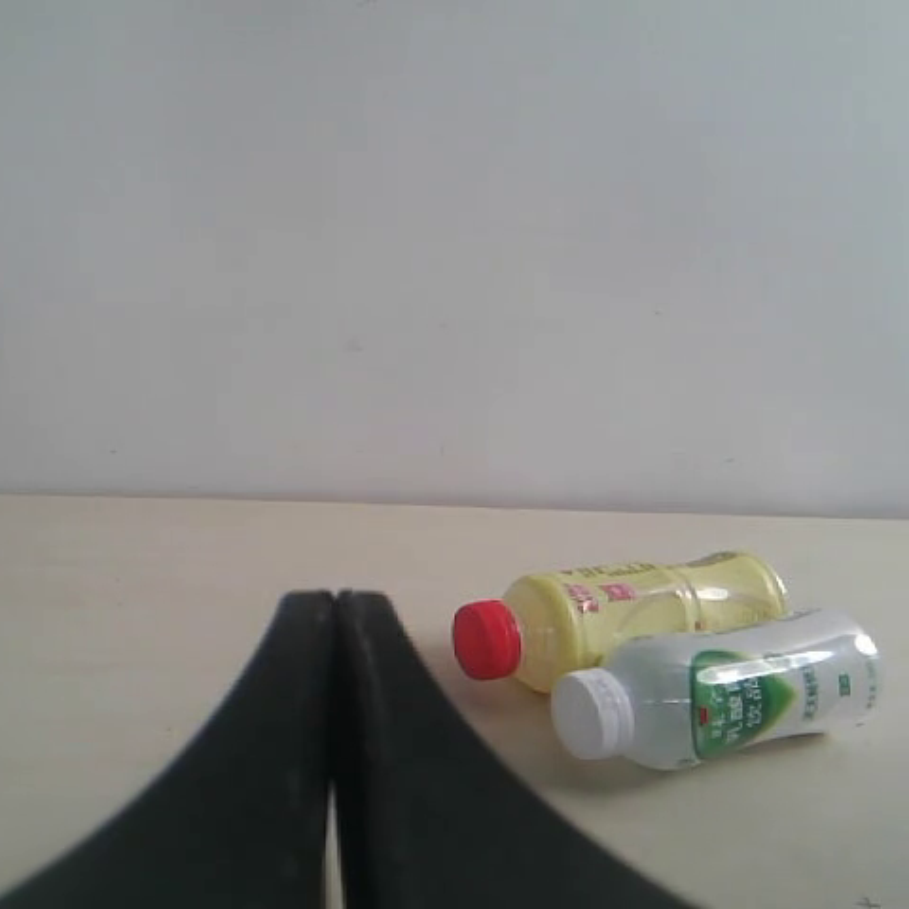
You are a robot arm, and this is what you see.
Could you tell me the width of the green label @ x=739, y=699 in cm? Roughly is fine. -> 4
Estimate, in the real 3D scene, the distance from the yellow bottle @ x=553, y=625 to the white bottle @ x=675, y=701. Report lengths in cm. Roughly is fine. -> 7
